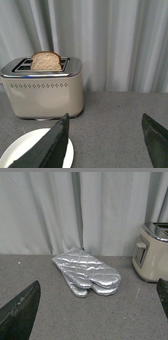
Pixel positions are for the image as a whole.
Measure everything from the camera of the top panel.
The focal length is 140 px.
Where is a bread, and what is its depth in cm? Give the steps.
Pixel: (46, 61)
Edges: (32, 60), (60, 61)
Apparent size = sqrt((60 - 32)**2 + (61 - 60)**2) = 28 px
True size ~ 9.0 cm
Depth = focal length * true size / apparent size = 140 * 9.0 / 28 = 45.0 cm
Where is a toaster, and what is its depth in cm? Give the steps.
Pixel: (42, 87)
Edges: (6, 90), (82, 86)
Apparent size = sqrt((82 - 6)**2 + (90 - 86)**2) = 76 px
True size ~ 23.9 cm
Depth = focal length * true size / apparent size = 140 * 23.9 / 76 = 44.0 cm
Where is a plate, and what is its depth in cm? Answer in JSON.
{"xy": [23, 144], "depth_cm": 40.7}
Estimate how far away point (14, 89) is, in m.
0.42
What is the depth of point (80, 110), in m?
0.51
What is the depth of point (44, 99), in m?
0.44
